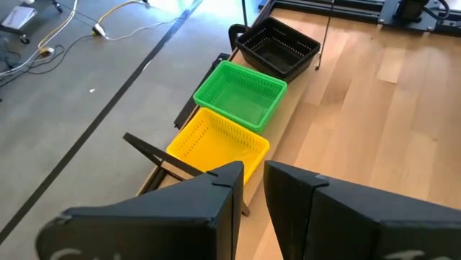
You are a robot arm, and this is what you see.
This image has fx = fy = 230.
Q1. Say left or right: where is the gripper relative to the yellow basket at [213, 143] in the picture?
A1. Right

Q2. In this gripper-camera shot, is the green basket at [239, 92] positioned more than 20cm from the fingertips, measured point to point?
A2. Yes

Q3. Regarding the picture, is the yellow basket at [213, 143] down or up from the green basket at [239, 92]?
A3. Down

